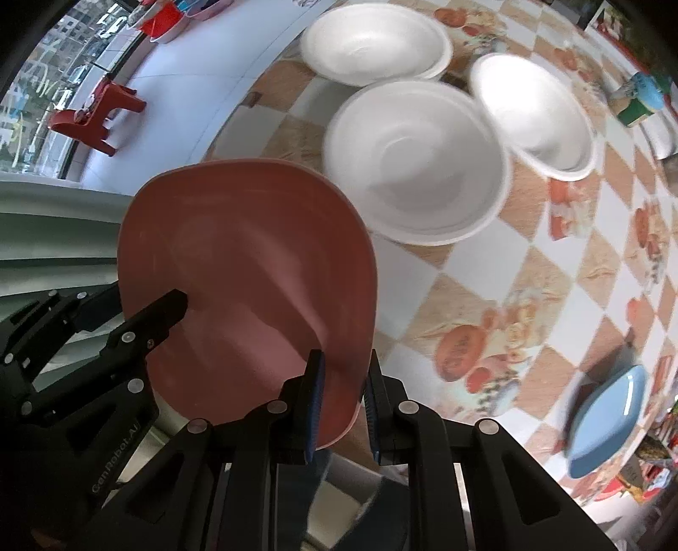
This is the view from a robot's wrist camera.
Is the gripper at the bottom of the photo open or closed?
Mostly closed, gripping a plate's edge.

Work out how far the checkered patterned cloth located at (529,271) is from the camera's viewpoint. A rough figure will do.
approx. 7 inches

Measure how far pixel (179,313) and the checkered patterned cloth located at (529,271) are from each other. A rough figure will do.
approx. 10 inches

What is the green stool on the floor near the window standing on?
The stool is red; it's on a pale tiled floor.

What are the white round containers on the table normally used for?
They are bowls, normally used for holding and serving food.

Please report the distance between the lens and pixel (179,313). A rough figure will do.
approx. 5 inches

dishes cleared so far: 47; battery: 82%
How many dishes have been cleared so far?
So far, 47 dishes have been cleared.

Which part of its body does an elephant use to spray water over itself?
Its trunk.

